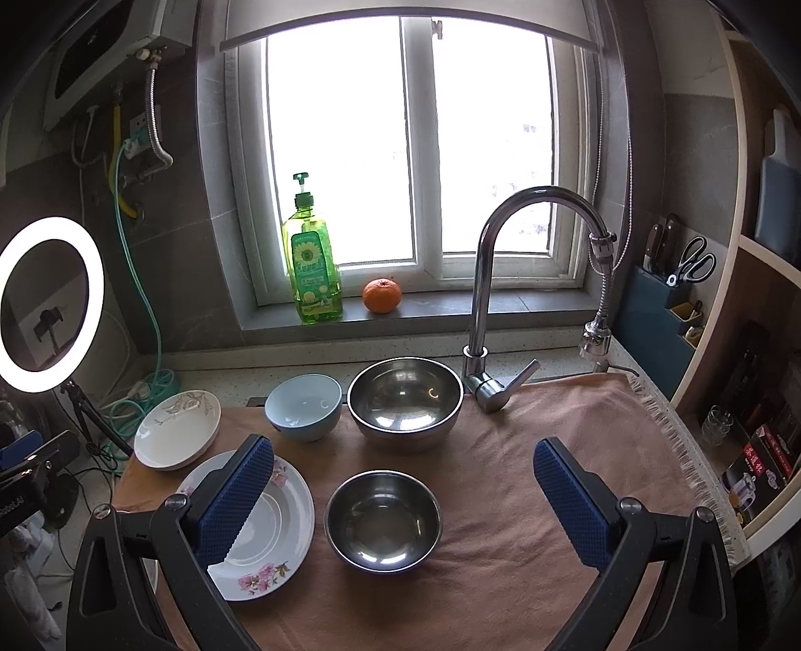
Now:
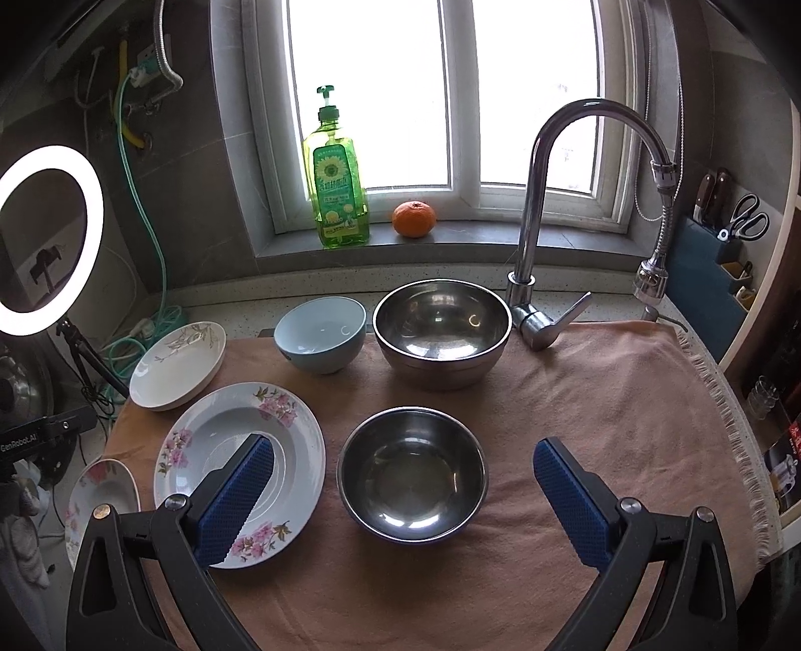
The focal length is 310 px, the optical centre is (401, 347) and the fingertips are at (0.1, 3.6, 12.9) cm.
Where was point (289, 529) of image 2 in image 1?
[288, 567]
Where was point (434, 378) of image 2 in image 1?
[398, 445]
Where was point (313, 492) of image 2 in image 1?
[305, 539]
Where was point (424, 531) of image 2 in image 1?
[394, 565]
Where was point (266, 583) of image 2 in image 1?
[269, 613]
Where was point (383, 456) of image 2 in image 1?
[359, 509]
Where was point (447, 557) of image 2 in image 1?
[415, 586]
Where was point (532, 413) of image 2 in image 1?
[485, 469]
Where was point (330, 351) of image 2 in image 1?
[313, 425]
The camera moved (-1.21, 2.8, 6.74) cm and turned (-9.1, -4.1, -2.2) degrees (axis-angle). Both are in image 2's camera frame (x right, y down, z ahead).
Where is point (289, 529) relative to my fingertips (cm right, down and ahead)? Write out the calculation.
In image 1: (288, 567)
Lens distortion: too large to triangulate
Depth ≈ 20.6 cm
Right of the camera ≈ -9.0 cm
Down from the camera ≈ 14.6 cm
From the fingertips = (right, down, depth) − fingertips = (-9.0, 14.6, 20.6) − (0.1, 3.6, 12.9) = (-9.1, 11.0, 7.7) cm
Between the fingers? no
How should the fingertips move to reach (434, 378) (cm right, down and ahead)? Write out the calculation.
In image 1: (398, 445)
Lens distortion: small
Corrected for the turn = (398, 445) rotated by (9.1, 4.1, 2.2) degrees = (417, 393)
Shift in x = 417 − 434 = -17 px
Pixels from centre = 417 − 401 = 16 px
Depth = (focal length × move right − pixels from centre × move ahead) ÷ shift = (310 × (-1.21) − 16 × 6.74) ÷ (-17) = (-375.1 − 107.84) ÷ (-17) = -482.94 ÷ (-17) = 28.4 cm
Right of the camera = (x − centre x) × depth ÷ focal length = (434 − 401) × 28.4 ÷ 310 = 3.0 cm
Down from the camera = (y − centre y) × depth ÷ focal length = (378 − 347) × 28.4 ÷ 310 = 2.8 cm
From the fingertips = (right, down, depth) − fingertips = (3.0, 2.8, 28.4) − (0.1, 3.6, 12.9) = (2.9, -0.8, 15.5) cm
Between the fingers? no
